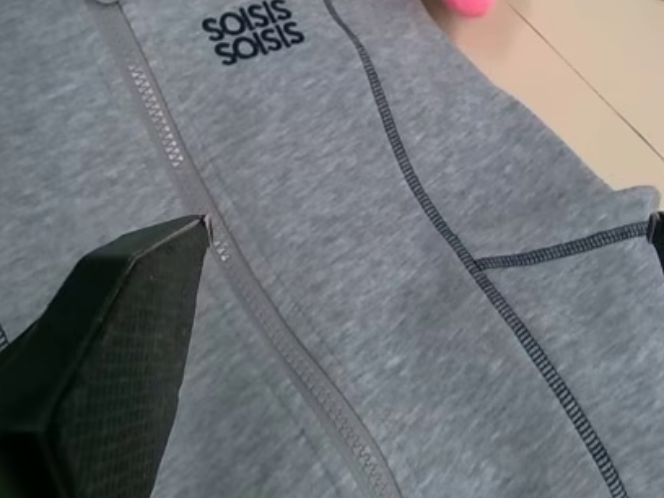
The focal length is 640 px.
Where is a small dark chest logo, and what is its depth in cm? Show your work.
Position in the image: (251, 39)
Opposite edges: (214, 43), (291, 18)
Span in the image = √((291 - 214)² + (43 - 18)²) = 81 px
Actual span ≈ 3.9 cm
Distance = focal length × actual span / span in the image = 640 × 3.9 / 81 = 30.8 cm
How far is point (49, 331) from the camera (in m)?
0.065
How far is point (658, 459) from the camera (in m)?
0.222
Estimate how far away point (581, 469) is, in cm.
22.0
